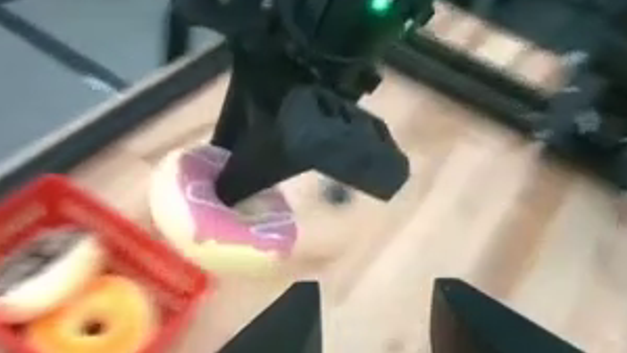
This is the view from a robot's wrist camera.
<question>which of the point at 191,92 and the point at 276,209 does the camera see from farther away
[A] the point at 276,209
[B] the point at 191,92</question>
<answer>[B]</answer>
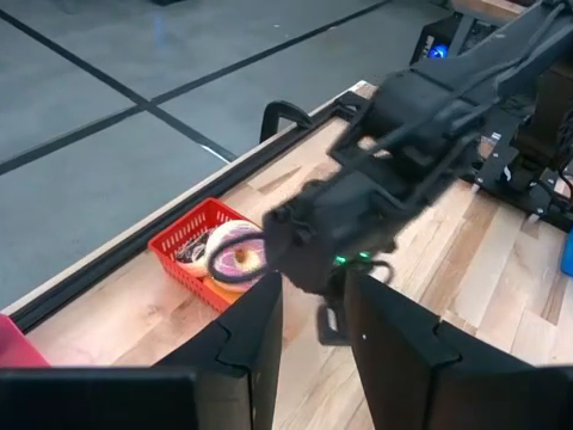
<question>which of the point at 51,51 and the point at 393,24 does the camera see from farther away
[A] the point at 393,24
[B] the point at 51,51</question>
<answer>[A]</answer>
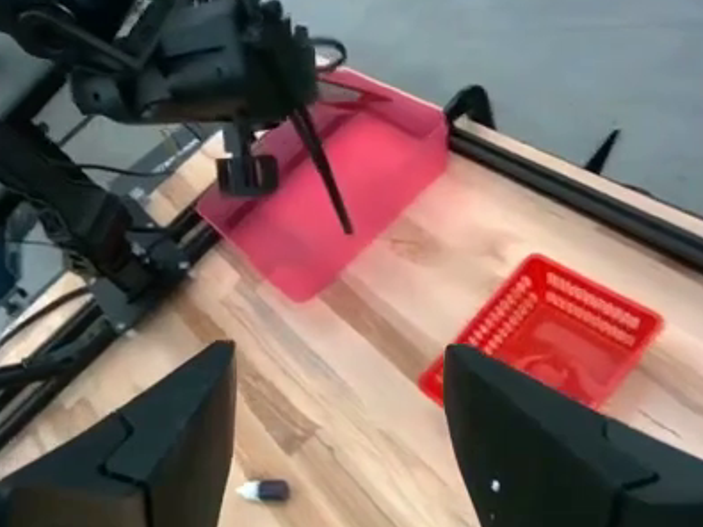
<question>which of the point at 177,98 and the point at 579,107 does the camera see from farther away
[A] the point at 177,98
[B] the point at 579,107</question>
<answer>[B]</answer>
